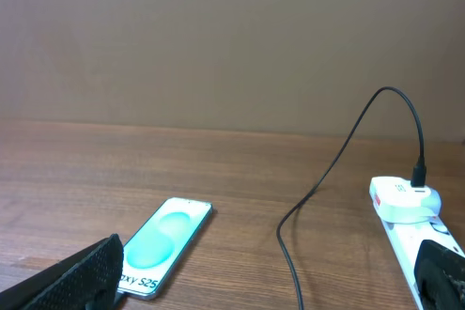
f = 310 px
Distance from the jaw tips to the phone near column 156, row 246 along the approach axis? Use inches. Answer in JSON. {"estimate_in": 7.4}
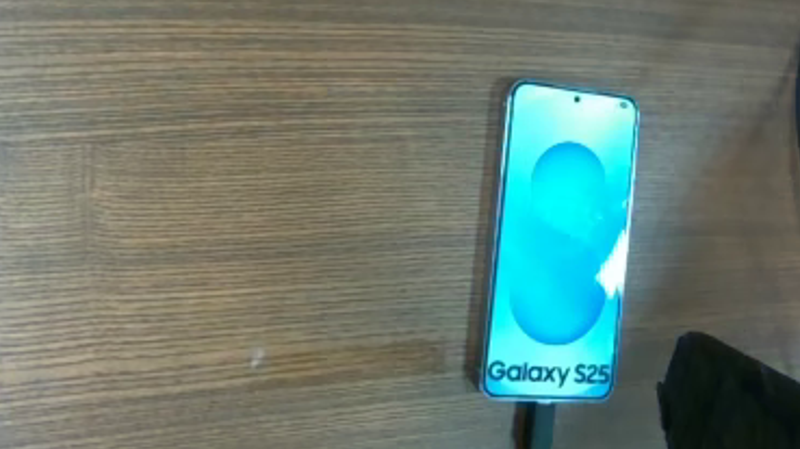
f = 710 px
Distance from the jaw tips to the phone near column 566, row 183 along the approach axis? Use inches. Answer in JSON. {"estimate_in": 8.4}
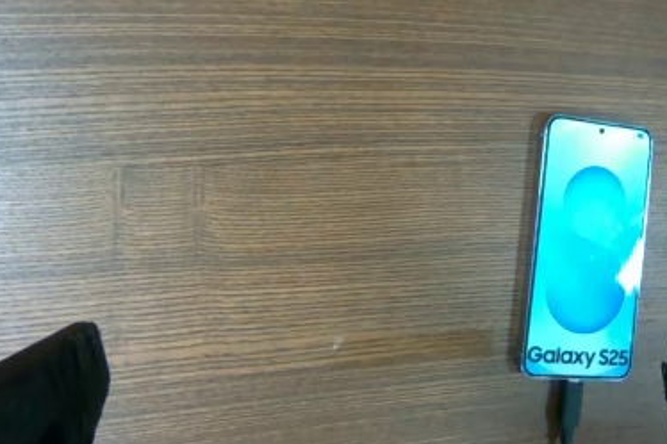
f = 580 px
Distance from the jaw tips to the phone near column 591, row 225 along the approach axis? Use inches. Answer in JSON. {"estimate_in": 8.1}
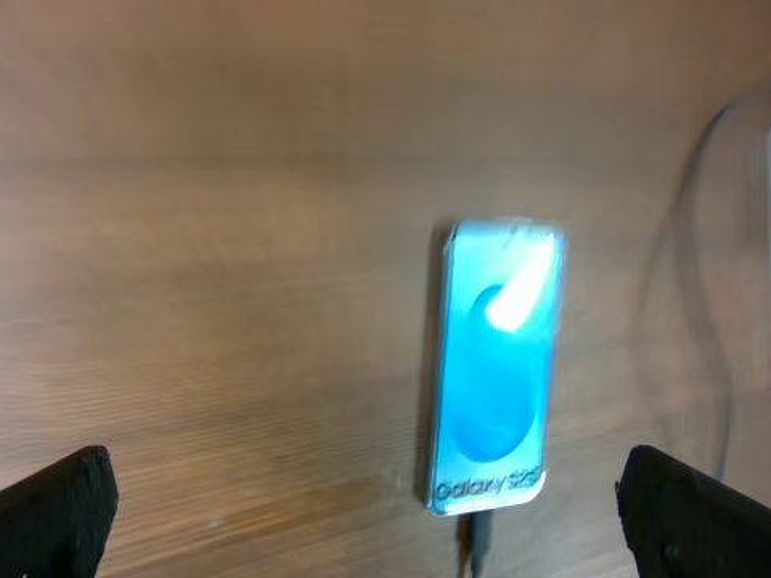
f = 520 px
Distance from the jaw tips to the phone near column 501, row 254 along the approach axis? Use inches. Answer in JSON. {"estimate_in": 6.8}
